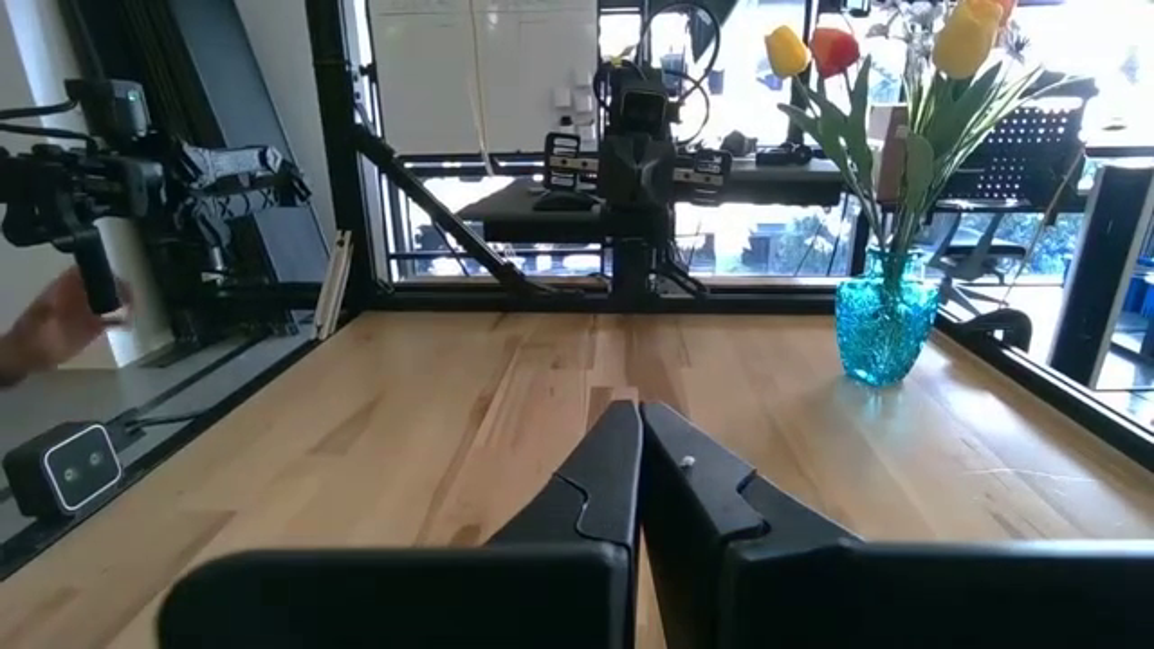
### Starting a slow downward pan at the top of the picture, which would a viewer see before the other: the red flower at (835, 47) or the blue vase?
The red flower.

### Moving the red flower at (835, 47) away from the photo's centre by pushing: which side is the pusher on, left or right?
Left.

